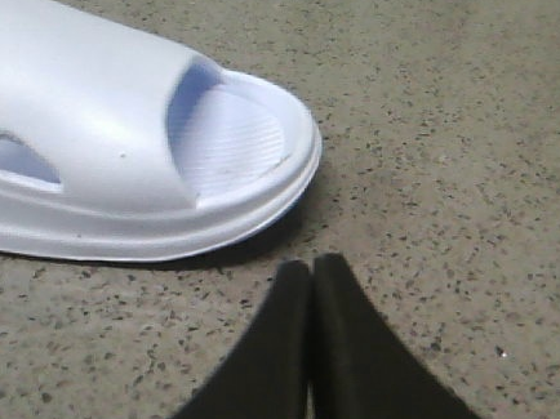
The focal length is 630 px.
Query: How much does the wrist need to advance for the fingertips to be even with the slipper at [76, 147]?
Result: about 6.8 cm
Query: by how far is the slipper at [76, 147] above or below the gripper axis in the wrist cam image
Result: 0.5 cm up
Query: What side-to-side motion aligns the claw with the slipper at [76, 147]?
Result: 6.6 cm to the left
